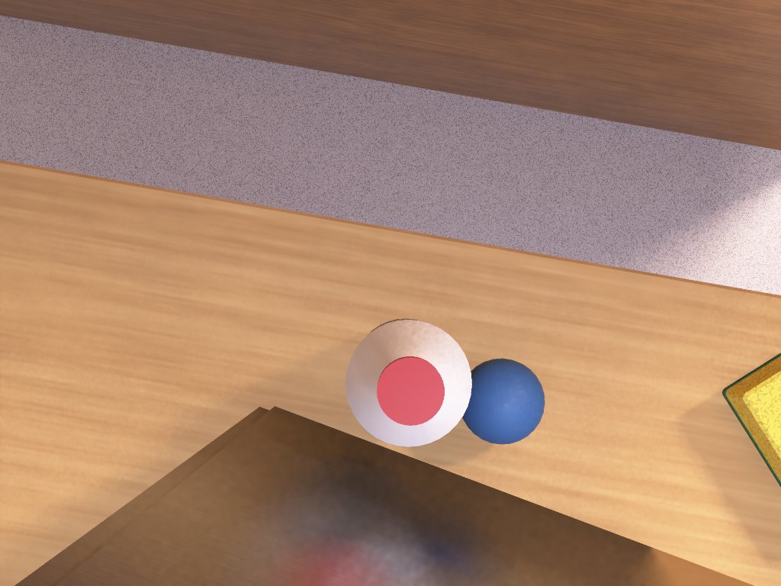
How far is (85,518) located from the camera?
594 millimetres

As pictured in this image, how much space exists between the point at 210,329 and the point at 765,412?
0.328 meters

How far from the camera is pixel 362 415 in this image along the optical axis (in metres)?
0.475

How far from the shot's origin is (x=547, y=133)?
54.47 inches

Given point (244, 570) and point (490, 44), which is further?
point (490, 44)

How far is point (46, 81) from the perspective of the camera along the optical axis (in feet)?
4.543

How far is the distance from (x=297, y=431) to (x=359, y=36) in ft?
2.454

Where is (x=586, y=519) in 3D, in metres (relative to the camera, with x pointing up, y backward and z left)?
(-0.137, -0.594, -0.119)

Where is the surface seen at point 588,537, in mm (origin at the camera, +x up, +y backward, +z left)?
(-134, -539, -109)

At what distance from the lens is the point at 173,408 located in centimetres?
59.6

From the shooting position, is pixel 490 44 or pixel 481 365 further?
pixel 490 44

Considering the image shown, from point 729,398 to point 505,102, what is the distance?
2.840ft

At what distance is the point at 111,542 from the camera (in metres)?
0.245

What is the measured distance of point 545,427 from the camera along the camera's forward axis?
1.954ft

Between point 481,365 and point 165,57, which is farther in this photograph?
point 165,57

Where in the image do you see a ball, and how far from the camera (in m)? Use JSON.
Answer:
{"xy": [504, 401], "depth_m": 0.546}

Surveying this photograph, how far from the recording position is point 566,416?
596 millimetres
